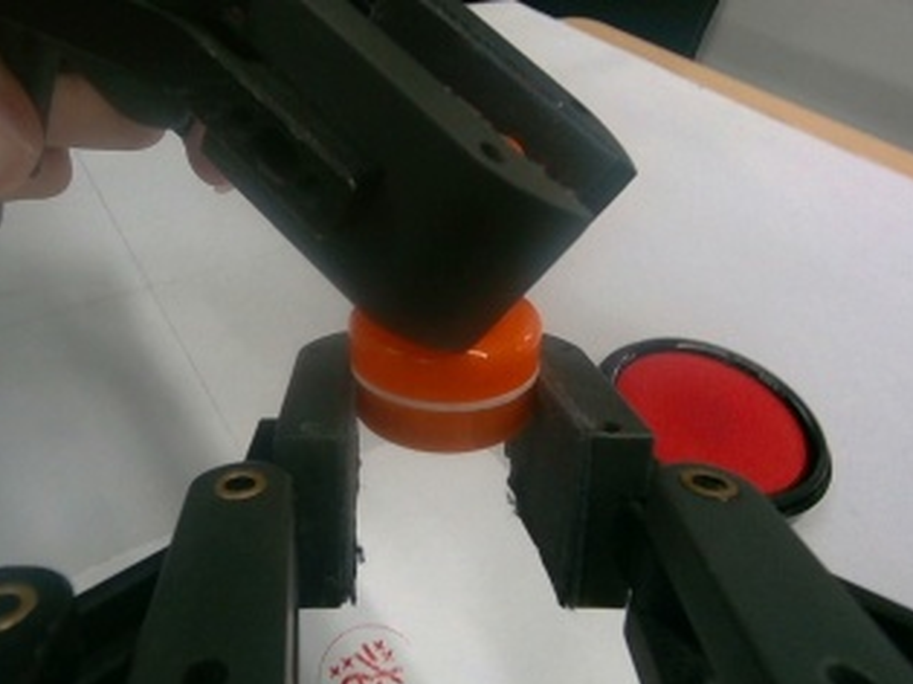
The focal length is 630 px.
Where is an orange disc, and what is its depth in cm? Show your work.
Pixel: (444, 401)
Edges: (356, 384), (538, 372)
Size in the image = √((538 − 356)² + (384 − 372)²) = 182 px
Actual size ≈ 2.4 cm
Distance = focal length × actual size ÷ size in the image = 630 × 2.4 ÷ 182 = 8.3 cm
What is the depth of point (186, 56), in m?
0.088
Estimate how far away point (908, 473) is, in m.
0.193
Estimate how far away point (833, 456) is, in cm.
19.6
